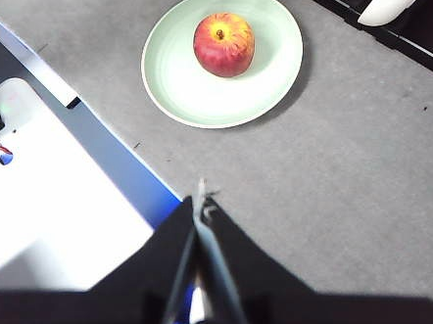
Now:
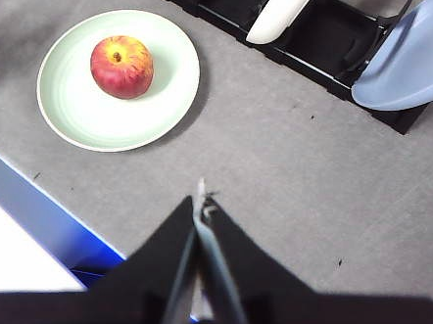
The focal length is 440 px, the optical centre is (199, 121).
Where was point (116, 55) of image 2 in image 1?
[219, 32]
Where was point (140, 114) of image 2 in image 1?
[238, 93]
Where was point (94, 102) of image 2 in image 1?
[194, 78]
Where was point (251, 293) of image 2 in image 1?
on the gripper
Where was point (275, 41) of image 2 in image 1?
[389, 24]
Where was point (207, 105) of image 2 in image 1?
[307, 88]
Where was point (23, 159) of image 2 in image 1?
[125, 128]
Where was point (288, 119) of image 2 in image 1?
[396, 109]
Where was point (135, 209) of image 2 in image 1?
[227, 187]
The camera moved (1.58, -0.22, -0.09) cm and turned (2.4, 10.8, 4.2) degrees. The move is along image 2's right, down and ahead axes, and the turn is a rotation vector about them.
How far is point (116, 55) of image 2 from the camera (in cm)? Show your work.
In image 1: (219, 32)
Lens distortion: small
Without the rotation = (219, 32) rotated by (-2.4, -10.8, -4.2) degrees = (130, 52)
Shift in x = 130 − 116 = 14 px
Pixels from centre = 130 − 199 = -69 px
Depth = (focal length × move right − pixels from centre × move ahead) ÷ shift = (440 × 1.58 − (-69) × (-0.09)) ÷ 14 = (695.2 − 6.21) ÷ 14 = 688.99 ÷ 14 = 49.2 cm
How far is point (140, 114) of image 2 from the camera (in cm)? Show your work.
In image 1: (238, 93)
Lens distortion: small
Without the rotation = (238, 93) rotated by (-2.4, -10.8, -4.2) degrees = (153, 112)
Shift in x = 153 − 140 = 13 px
Pixels from centre = 153 − 199 = -46 px
Depth = (focal length × move right − pixels from centre × move ahead) ÷ shift = (440 × 1.58 − (-46) × (-0.09)) ÷ 13 = (695.2 − 4.14) ÷ 13 = 691.06 ÷ 13 = 53.2 cm
